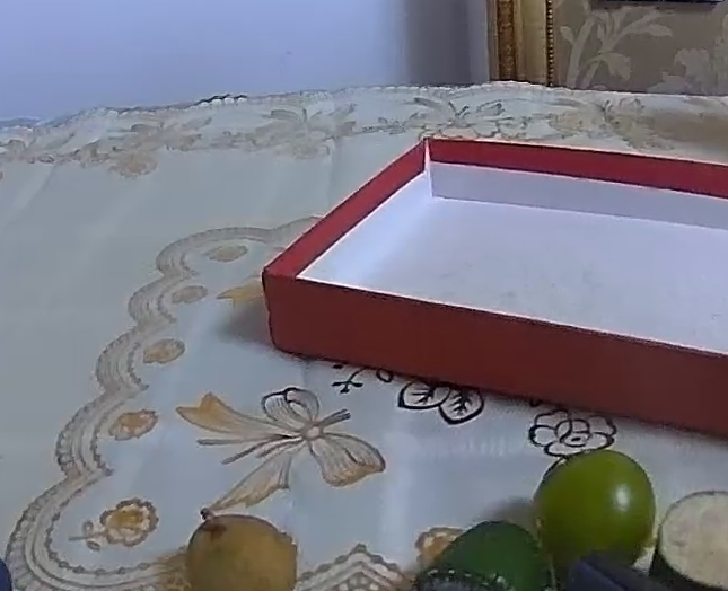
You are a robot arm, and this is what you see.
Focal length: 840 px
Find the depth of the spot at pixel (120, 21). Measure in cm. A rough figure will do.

Its depth is about 94 cm.

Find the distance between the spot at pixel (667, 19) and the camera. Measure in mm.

It's about 936 mm away.

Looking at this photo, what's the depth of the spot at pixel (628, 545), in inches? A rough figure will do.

It's roughly 8 in from the lens.

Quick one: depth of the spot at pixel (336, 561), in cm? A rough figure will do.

23 cm, roughly.

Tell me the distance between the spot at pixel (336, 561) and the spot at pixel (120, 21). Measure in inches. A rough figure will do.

I'd say 34 in.

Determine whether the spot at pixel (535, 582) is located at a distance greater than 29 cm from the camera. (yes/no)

no

